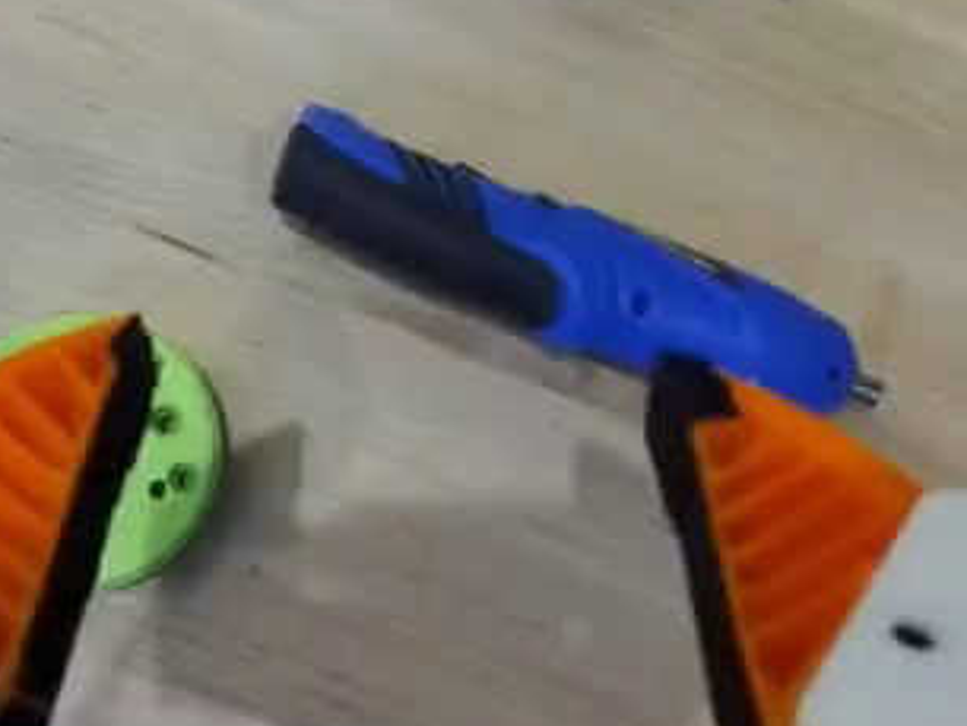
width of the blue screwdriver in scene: 0.047 m
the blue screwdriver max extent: 0.221 m
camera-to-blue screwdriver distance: 0.361 m
